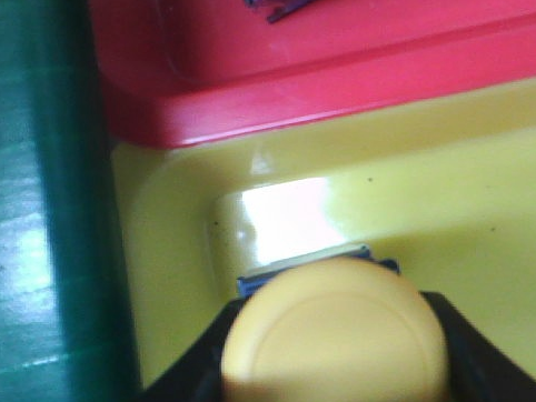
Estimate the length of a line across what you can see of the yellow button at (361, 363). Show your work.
Real size ≈ 3.5 cm
Edges: (222, 363), (446, 363)
Apparent size = 446 - 222 = 224 px
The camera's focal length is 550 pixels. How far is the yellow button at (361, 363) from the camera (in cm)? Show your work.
Distance from the camera = focal length · real size / apparent size = 550 · 3.5 / 224 = 8.6 cm
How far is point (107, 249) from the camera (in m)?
0.121
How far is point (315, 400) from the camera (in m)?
0.082
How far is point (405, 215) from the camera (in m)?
0.174
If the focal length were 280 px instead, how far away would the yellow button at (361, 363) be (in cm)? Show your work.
Distance from the camera = focal length · real size / apparent size = 280 · 3.5 / 224 = 4.4 cm
